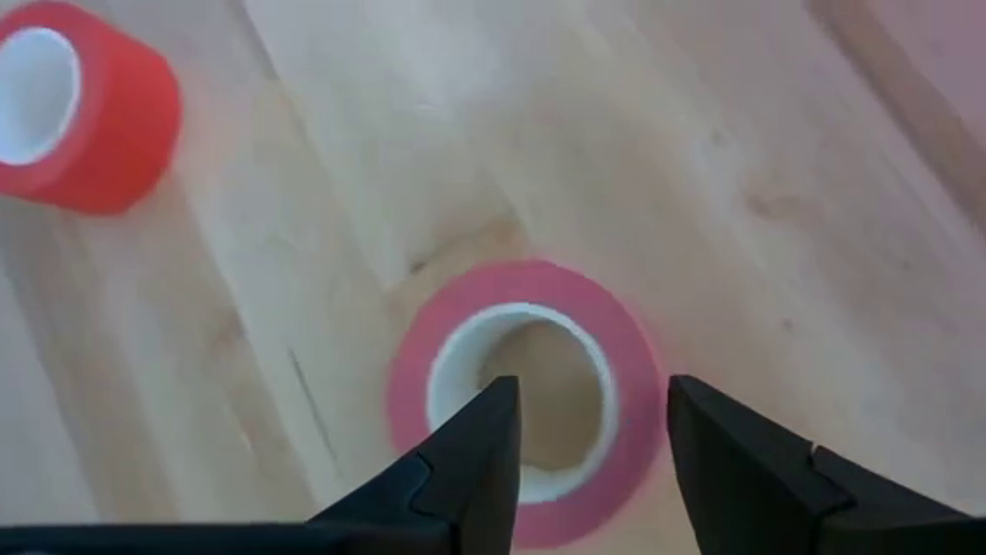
Q: For this image, determine the depth of the red tape roll at 621,468. Reply in plain English.
A: Roughly 11.3 cm.
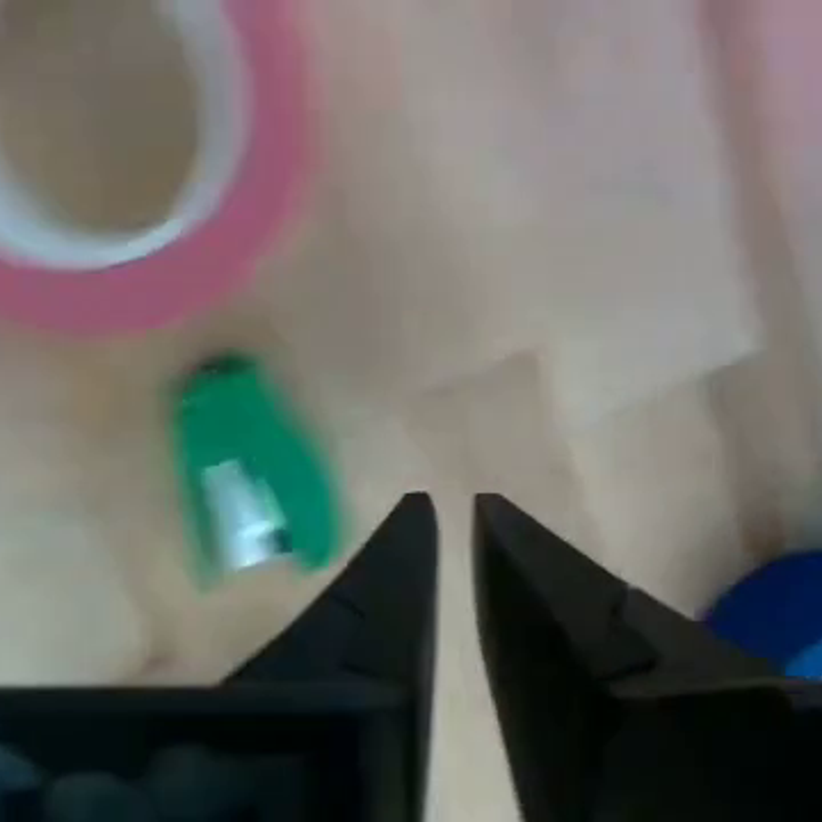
Q: For this image, determine the depth of the small green stapler at 243,478. Reply in plain English.
A: Roughly 12.4 cm.
